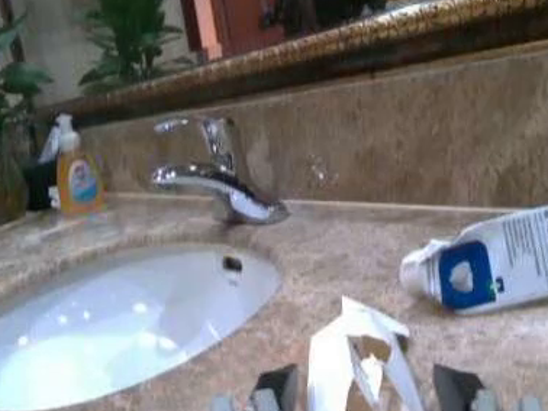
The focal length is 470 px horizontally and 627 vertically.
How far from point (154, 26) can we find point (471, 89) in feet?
3.377

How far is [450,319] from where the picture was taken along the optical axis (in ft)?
1.079

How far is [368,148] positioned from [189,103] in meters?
0.394

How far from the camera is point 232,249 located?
0.661 metres

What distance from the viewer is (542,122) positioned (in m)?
0.439

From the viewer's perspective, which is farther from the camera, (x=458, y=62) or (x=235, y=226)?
(x=235, y=226)

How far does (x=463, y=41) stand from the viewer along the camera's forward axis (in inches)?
19.04

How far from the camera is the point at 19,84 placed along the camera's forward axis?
3.892 feet

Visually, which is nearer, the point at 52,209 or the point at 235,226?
the point at 235,226

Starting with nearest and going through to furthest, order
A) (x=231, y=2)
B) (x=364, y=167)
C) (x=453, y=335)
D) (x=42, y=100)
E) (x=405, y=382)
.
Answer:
(x=405, y=382) < (x=453, y=335) < (x=364, y=167) < (x=42, y=100) < (x=231, y=2)

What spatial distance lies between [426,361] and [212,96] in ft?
1.981

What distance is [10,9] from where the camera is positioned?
1.455 meters

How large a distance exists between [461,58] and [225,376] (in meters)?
0.352

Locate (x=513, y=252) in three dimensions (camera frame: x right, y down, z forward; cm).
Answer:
(17.4, 2.5, 32.1)

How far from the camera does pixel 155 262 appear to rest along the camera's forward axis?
0.723 metres

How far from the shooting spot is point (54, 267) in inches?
29.82

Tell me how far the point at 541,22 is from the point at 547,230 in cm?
18.8

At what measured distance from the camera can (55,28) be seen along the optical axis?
1.522 meters

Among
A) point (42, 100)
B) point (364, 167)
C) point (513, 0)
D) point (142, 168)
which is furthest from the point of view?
point (42, 100)

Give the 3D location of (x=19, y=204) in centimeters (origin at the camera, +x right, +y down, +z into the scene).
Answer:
(-57.6, 0.1, 117.7)

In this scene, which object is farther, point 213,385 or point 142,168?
point 142,168

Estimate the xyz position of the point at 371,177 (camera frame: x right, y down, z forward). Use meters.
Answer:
(0.130, -0.028, 0.612)

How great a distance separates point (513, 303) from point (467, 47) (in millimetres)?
249
